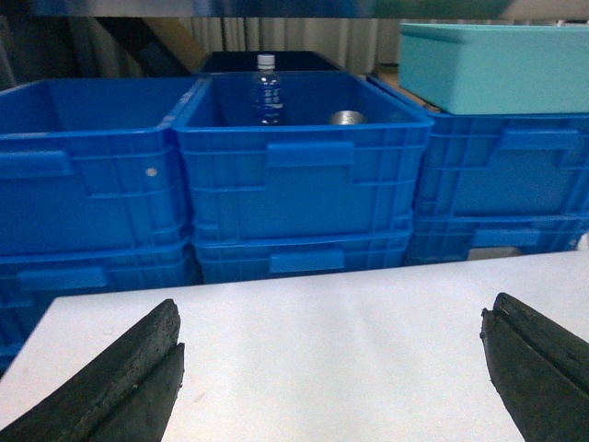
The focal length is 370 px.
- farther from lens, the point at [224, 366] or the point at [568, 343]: point at [224, 366]
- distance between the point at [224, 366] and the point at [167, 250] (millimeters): 175
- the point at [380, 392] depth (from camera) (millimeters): 368
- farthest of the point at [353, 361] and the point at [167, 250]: point at [167, 250]
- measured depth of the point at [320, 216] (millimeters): 502
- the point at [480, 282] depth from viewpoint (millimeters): 518
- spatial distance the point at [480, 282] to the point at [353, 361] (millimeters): 236
